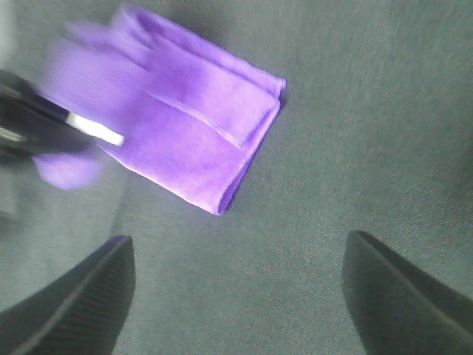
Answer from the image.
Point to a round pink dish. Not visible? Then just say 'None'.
None
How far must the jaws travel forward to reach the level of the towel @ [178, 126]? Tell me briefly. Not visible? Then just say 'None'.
Roughly 26.6 centimetres ahead of the tips.
